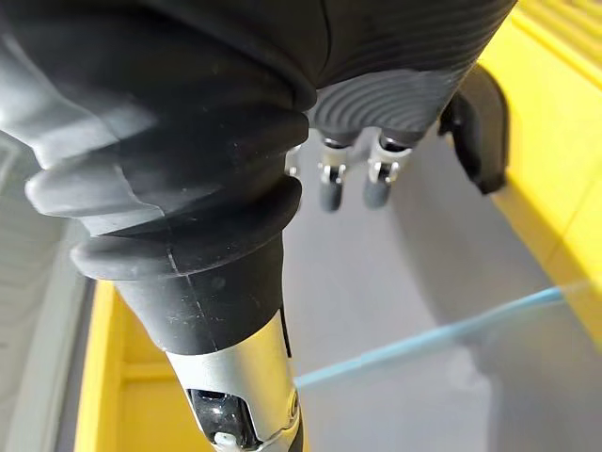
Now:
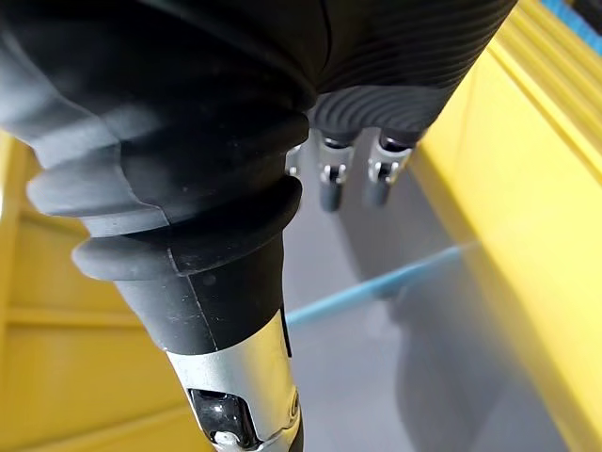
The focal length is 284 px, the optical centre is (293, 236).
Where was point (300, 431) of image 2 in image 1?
on the gripper
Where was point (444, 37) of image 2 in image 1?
on the gripper
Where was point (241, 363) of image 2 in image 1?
moved
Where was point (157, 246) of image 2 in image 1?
on the gripper
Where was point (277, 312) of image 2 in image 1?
on the gripper
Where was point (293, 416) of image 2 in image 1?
on the gripper
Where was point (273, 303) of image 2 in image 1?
on the gripper
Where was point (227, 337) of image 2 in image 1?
on the gripper
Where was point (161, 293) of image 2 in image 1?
on the gripper
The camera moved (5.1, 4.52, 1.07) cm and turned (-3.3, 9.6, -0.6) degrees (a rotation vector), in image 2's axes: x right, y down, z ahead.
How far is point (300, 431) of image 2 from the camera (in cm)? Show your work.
Same point in image 1: it moves with the camera, so can't triangulate
Estimated depth ≈ 11.5 cm
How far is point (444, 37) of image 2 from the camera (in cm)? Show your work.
Same point in image 1: it moves with the camera, so can't triangulate
Estimated depth ≈ 6.8 cm
